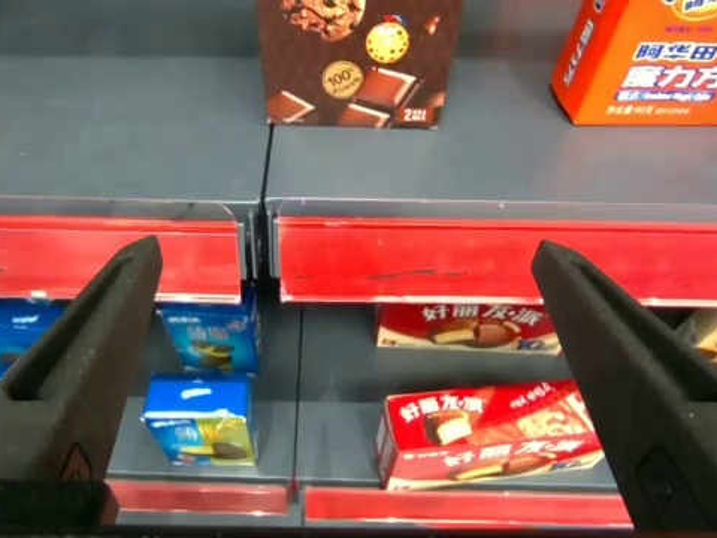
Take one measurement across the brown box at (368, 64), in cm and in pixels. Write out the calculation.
Real size ≈ 8.9 cm
Opposite edges: (263, 64), (450, 64)
Size in the image = 450 - 263 = 187 px
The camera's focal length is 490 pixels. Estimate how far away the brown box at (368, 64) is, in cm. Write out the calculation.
Depth = focal length · real size / size in the image = 490 · 8.9 / 187 = 23.3 cm
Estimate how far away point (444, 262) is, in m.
0.222
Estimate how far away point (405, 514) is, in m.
0.530
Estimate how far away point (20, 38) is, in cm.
32.9
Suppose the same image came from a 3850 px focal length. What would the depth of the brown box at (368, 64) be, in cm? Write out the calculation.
Depth = focal length · real size / size in the image = 3850 · 8.9 / 187 = 183.2 cm
